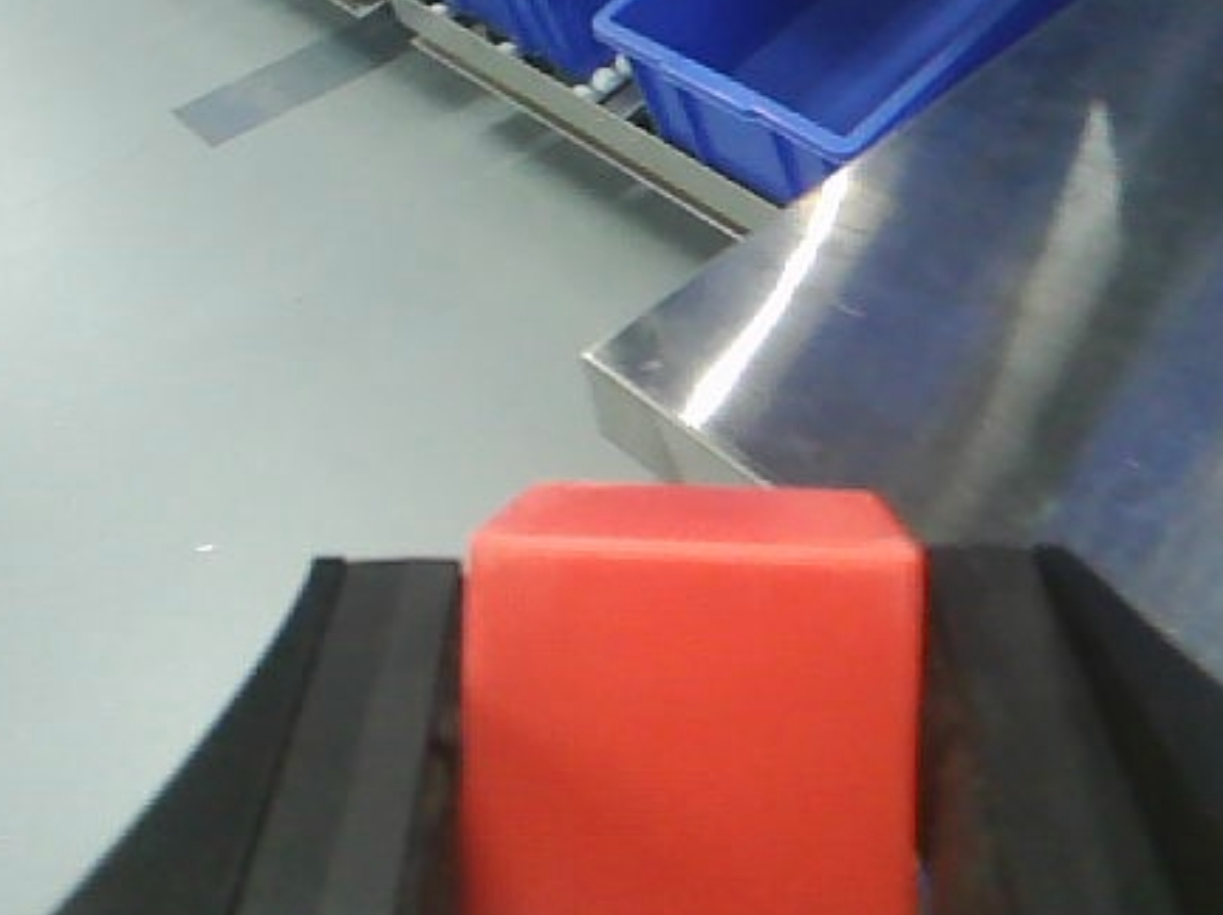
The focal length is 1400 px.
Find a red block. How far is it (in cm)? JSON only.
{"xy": [690, 662], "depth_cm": 9.9}
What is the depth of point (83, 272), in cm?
167.1
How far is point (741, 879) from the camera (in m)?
0.10
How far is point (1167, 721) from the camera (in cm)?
8.9
